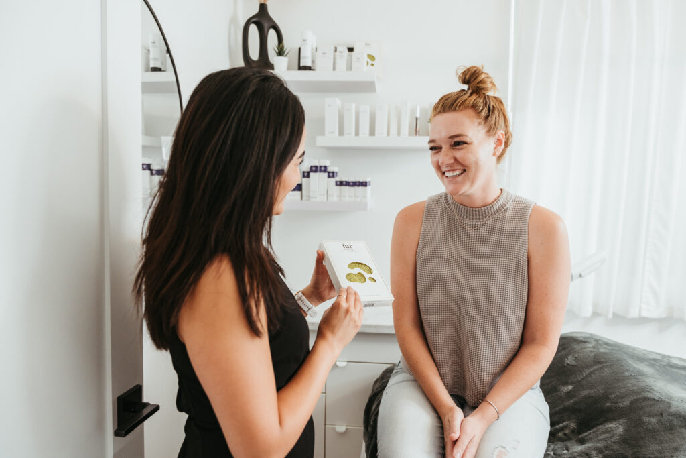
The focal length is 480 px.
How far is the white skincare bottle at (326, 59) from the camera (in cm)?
235.7
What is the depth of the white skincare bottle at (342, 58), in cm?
235.2
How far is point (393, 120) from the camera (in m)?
2.400
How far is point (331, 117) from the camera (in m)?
2.387
